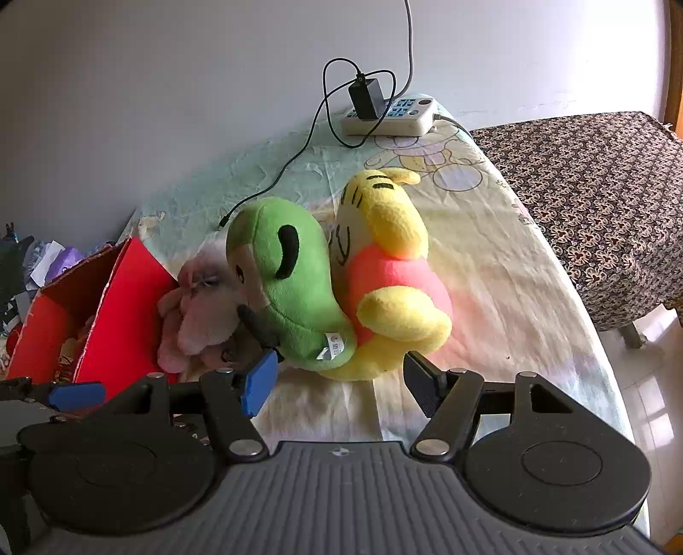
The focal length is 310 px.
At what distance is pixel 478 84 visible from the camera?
1.887ft

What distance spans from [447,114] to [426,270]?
0.417 m

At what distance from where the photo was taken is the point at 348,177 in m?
0.457

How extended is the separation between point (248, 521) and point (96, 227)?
103.0 centimetres

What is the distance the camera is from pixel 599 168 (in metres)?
0.477

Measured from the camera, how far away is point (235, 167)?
616 mm

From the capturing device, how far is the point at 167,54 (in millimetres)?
456

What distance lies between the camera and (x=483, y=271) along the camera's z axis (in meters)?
0.289

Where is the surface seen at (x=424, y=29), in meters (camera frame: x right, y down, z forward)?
(0.163, -0.496, 0.482)

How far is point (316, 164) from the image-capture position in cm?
51.1

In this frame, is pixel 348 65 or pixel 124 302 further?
pixel 348 65

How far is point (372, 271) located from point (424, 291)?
0.040 meters

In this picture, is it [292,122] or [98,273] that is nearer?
[98,273]

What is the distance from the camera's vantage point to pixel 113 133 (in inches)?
21.80

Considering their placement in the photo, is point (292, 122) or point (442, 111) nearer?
point (442, 111)

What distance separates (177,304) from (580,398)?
1.325 feet

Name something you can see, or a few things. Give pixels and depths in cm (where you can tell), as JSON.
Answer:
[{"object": "open red cardboard box", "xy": [124, 316], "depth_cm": 26.9}, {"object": "white power strip", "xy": [392, 115]}, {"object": "brown patterned bed", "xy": [597, 192], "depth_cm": 44.4}, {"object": "green smiling plush", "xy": [290, 290], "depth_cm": 20.2}, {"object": "pink plush", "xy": [192, 312], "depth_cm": 28.0}]

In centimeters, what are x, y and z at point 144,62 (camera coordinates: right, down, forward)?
(-41.2, -44.6, 45.3)
